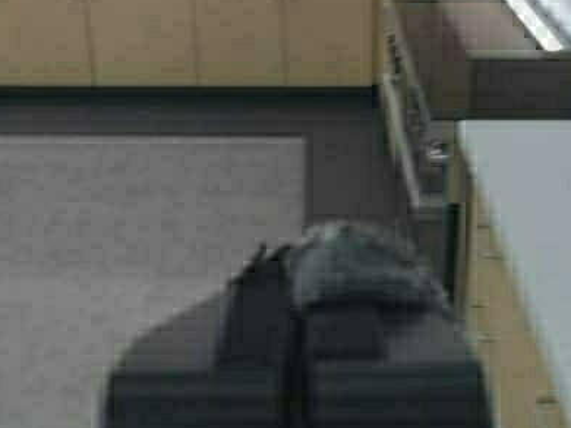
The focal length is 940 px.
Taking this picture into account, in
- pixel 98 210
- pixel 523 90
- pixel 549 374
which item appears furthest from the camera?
pixel 98 210

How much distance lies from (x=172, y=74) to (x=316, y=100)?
55.3cm

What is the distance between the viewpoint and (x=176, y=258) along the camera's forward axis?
2.601m

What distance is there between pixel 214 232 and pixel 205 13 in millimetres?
1072

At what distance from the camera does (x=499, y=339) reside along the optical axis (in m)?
1.242

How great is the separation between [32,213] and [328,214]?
34.69 inches

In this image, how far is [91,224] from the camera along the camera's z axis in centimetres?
278.3

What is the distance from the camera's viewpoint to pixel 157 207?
2871 millimetres

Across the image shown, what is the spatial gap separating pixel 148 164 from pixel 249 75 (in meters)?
0.628

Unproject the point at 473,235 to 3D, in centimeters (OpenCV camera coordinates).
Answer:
(30.1, 3.4, 150.5)

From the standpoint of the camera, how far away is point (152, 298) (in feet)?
7.968

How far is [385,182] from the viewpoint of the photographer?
2.976 m

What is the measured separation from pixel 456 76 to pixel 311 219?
1.087 meters

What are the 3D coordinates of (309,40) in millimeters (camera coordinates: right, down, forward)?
(88, -636, 3464)

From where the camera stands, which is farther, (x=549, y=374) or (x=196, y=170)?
(x=196, y=170)

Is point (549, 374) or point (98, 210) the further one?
point (98, 210)

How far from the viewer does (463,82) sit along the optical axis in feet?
5.645

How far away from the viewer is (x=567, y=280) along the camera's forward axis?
1.079 meters

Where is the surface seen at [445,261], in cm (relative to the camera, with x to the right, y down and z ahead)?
(28.2, 8.5, 166.3)

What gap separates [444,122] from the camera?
61.27 inches

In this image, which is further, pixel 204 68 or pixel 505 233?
pixel 204 68

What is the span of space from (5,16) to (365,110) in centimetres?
136.0

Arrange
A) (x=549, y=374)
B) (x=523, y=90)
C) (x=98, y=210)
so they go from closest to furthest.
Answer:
(x=549, y=374) → (x=523, y=90) → (x=98, y=210)
